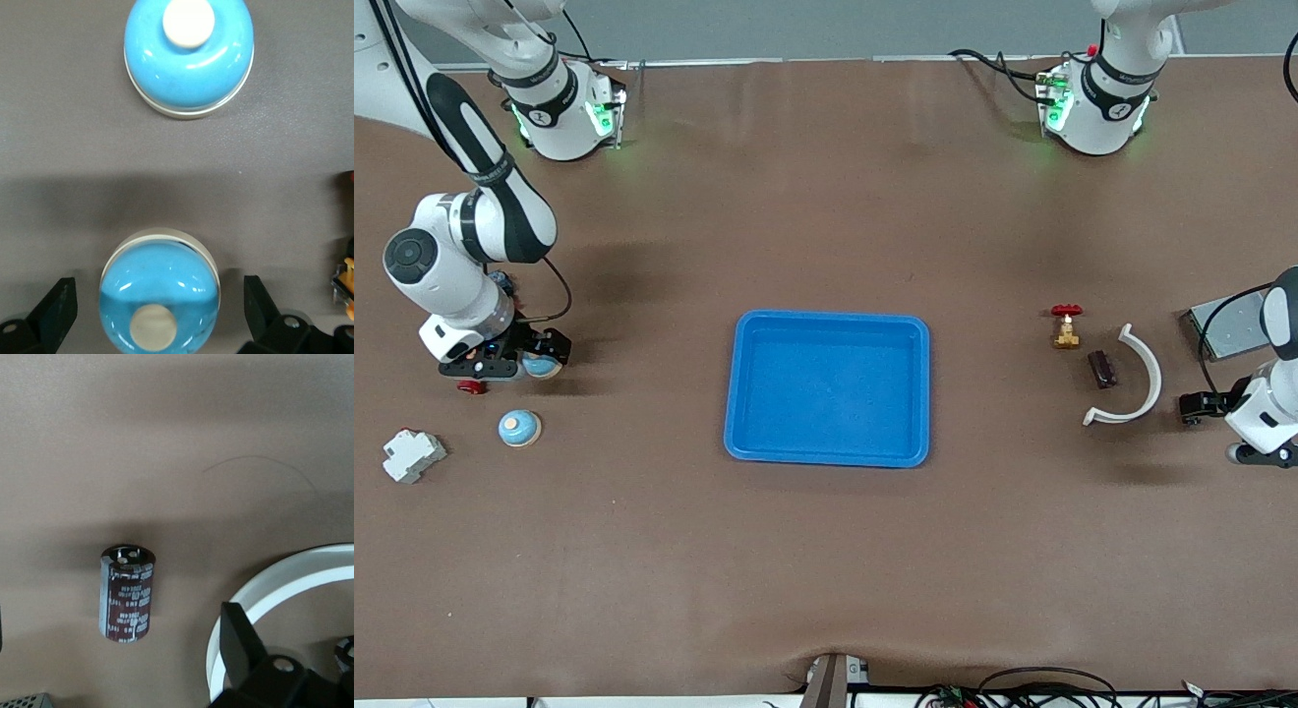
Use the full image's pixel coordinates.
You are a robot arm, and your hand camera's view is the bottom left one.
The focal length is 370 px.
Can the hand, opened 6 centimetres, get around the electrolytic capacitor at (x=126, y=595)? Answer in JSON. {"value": true}
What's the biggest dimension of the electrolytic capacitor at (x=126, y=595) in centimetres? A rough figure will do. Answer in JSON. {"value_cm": 5}
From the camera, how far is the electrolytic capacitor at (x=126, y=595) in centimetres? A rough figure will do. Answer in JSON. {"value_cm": 20}
